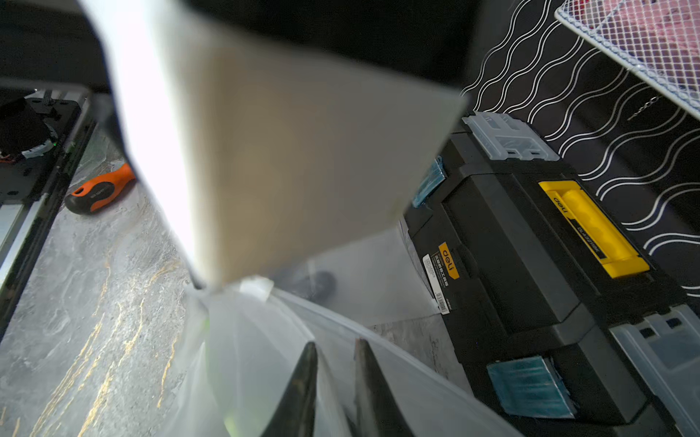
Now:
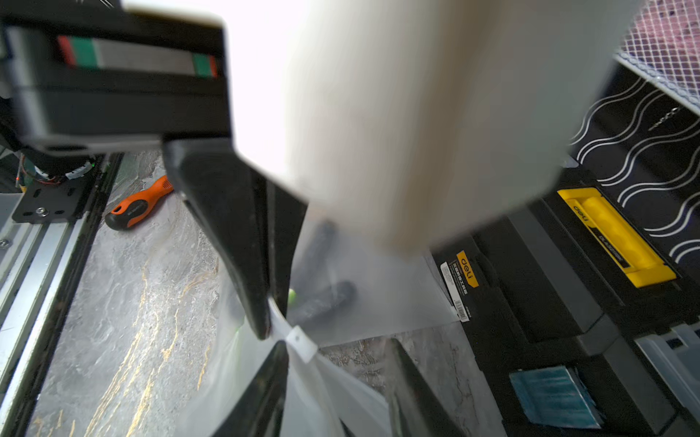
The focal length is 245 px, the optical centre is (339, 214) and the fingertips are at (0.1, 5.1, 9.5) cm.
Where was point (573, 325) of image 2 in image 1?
[550, 314]
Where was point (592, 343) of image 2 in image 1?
[568, 333]
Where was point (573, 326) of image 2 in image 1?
[550, 316]
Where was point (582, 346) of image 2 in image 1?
[558, 335]
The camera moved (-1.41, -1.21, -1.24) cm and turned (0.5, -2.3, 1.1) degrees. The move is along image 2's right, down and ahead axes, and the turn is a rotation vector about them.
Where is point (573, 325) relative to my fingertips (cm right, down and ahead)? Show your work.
Same point in image 1: (550, 314)
Lens distortion: small
Without the rotation = (550, 314) rotated by (-0.5, 2.3, -1.1) degrees = (571, 316)
Parallax in y = 316 - 325 = -9 px, too small to triangulate
Depth by eye: about 23.4 cm
Right of the camera: about 22.5 cm
Down from the camera: about 9.9 cm
Offset = (right, down, depth) - fingertips = (22.5, 9.9, 23.4) - (0.1, 5.1, 9.5) = (22.4, 4.8, 13.9) cm
Between the fingers? no
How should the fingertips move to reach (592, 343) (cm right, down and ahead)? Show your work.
Same point in image 1: (568, 333)
Lens distortion: small
Without the rotation = (568, 333) rotated by (-0.5, 2.3, -1.1) degrees = (591, 336)
Parallax in y = 336 - 343 = -7 px, too small to triangulate
Depth by eye: about 22.2 cm
Right of the camera: about 23.1 cm
Down from the camera: about 11.0 cm
Offset = (right, down, depth) - fingertips = (23.1, 11.0, 22.2) - (0.1, 5.1, 9.5) = (23.0, 5.9, 12.7) cm
Between the fingers? no
